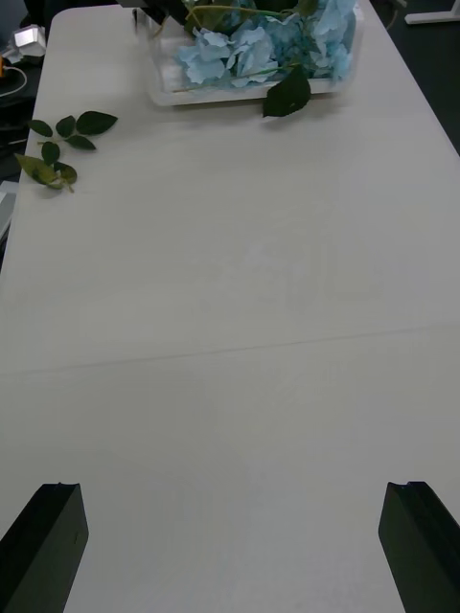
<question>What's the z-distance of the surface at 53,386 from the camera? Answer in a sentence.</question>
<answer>The camera is separated from the surface at 53,386 by 17.6 inches.</answer>
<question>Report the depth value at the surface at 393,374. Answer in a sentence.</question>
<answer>The camera sees the surface at 393,374 at a depth of 17.6 inches.</answer>
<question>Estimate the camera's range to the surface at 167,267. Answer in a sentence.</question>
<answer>The camera is separated from the surface at 167,267 by 20.6 inches.</answer>
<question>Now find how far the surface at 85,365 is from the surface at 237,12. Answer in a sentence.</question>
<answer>Going straight from the surface at 237,12 to the surface at 85,365 covers 24.2 inches.</answer>
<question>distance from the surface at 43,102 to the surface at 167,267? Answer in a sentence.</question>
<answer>The Euclidean distance from the surface at 43,102 to the surface at 167,267 measures 18.3 inches.</answer>
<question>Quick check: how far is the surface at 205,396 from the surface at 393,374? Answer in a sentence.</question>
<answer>In the real scene, the surface at 205,396 and the surface at 393,374 are separated by 8.8 inches, point to point.</answer>
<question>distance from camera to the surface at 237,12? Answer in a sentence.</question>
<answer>Relative to the camera, the surface at 237,12 sits at a depth of 24.4 inches.</answer>
